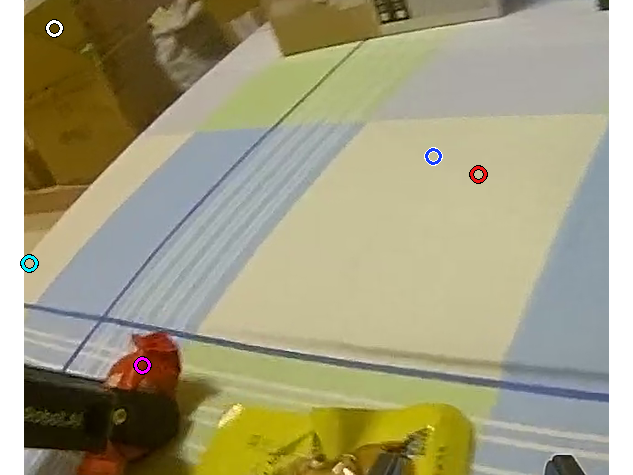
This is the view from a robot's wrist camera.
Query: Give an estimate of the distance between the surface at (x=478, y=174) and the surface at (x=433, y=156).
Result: The segment joining the surface at (x=478, y=174) and the surface at (x=433, y=156) has a length of 3.4cm.
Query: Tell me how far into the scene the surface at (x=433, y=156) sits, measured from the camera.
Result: The camera's distance to the surface at (x=433, y=156) comes out to 35.1cm.
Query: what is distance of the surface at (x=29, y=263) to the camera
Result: From where the picture was taken, the surface at (x=29, y=263) is about 44.5cm away.
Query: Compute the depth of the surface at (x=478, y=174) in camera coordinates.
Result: From the viewpoint of this photo, the surface at (x=478, y=174) is 32.4cm away.
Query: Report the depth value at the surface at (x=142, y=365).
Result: Relative to the camera, the surface at (x=142, y=365) sits at a depth of 25.9cm.
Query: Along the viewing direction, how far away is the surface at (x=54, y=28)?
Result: The range from the camera to the surface at (x=54, y=28) is 105.1cm.
